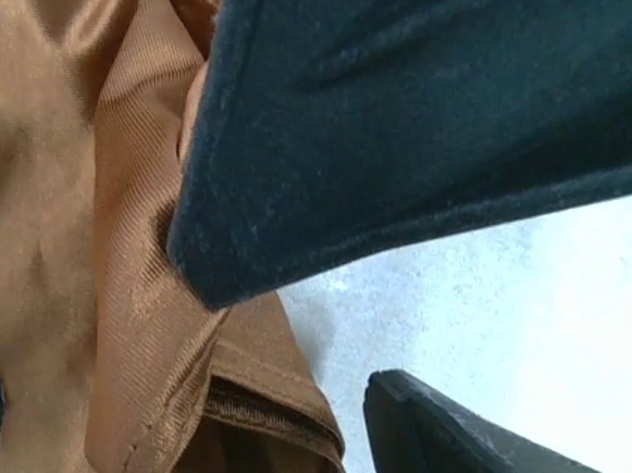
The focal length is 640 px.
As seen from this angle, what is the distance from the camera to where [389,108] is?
0.237ft

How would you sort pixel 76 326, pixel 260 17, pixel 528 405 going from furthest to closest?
pixel 528 405 → pixel 76 326 → pixel 260 17

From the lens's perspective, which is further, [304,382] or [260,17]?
[304,382]

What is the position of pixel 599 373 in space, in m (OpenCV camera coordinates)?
(0.084, 0.042, 0.202)

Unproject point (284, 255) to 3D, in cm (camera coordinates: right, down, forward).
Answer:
(-0.4, 0.3, 8.4)

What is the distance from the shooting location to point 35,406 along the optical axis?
141 millimetres

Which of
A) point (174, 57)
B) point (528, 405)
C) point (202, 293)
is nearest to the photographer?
point (202, 293)

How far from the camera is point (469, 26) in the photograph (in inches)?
2.62

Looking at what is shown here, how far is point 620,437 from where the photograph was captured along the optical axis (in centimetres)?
20.7

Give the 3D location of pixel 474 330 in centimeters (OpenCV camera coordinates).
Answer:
(4.3, 2.7, 18.5)

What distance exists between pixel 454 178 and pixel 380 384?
0.262ft

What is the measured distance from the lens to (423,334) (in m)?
0.180

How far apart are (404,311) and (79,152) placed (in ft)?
0.306

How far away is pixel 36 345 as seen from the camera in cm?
14.1

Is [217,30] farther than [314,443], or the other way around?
[314,443]

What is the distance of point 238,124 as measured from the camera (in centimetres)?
7.5

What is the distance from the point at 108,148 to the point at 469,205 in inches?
2.61

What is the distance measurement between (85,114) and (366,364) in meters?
0.096

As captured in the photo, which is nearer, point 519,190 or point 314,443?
point 519,190

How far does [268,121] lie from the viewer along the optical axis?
7.5cm

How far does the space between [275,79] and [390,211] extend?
0.021m

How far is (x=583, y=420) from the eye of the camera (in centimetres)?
20.2
